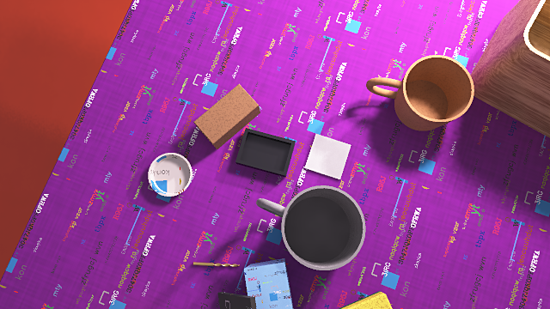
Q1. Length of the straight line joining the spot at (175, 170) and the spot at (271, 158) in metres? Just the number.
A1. 0.129

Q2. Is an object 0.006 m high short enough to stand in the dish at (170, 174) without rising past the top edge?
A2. Yes.

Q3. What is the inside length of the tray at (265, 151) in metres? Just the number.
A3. 0.060

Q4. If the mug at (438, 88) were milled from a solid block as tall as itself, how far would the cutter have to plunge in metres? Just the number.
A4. 0.065

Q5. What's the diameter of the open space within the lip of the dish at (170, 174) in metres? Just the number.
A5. 0.053

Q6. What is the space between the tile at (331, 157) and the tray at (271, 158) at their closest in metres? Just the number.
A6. 0.021

